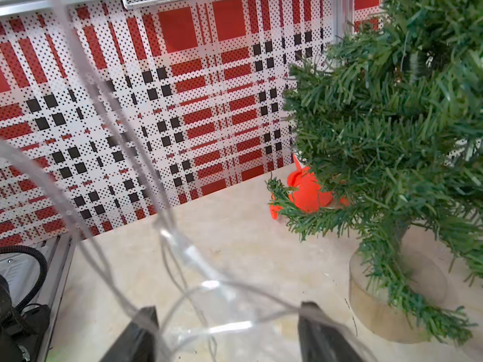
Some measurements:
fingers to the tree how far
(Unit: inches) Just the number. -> 7.0
